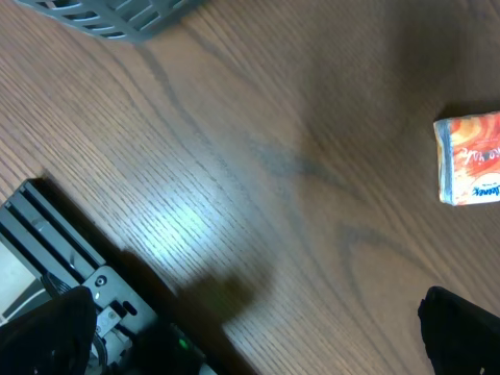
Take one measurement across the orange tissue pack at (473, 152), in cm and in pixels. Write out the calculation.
Physical size ≈ 7.1 cm
Edge pixels: (470, 116), (478, 202)
Size in pixels = sqrt((478 - 470)^2 + (202 - 116)^2) = 86 px
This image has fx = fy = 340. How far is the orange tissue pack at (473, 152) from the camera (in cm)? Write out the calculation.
Depth = focal length * physical size / size in pixels = 340 * 7.1 / 86 = 28.1 cm
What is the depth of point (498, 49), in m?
0.295
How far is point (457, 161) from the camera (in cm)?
27.4
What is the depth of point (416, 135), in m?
0.303
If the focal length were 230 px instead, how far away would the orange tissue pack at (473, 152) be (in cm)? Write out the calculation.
Depth = focal length * physical size / size in pixels = 230 * 7.1 / 86 = 19.0 cm
